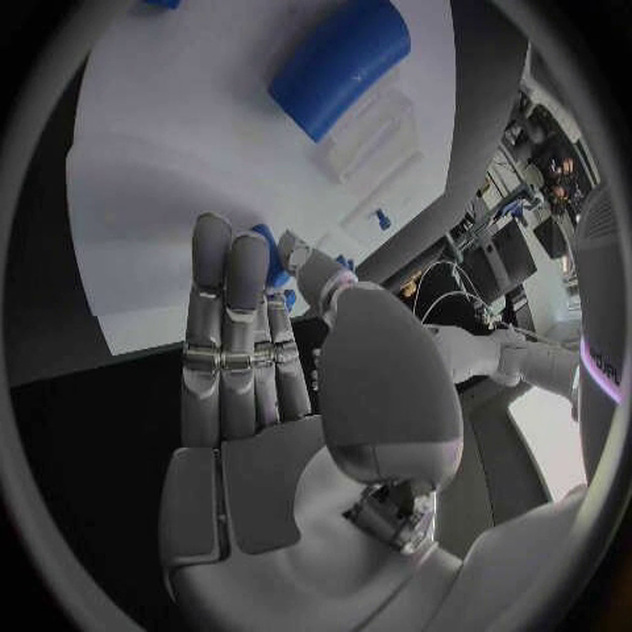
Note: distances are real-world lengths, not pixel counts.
Can you estimate how far the point at (183,154) is from the point at (269,152)? Reply in plain English. I get 0.048 metres.
closer one? the point at (429,235) / the point at (383,248)
Reply in plain English. Pretty sure it's the point at (383,248).
What's farther from the viewpoint: the point at (456,260) or the point at (269,152)? Reply in plain English. It would be the point at (456,260).
Which object has the greater depth, the point at (378,235) or the point at (183,154)? Reply in plain English. The point at (378,235), by depth.
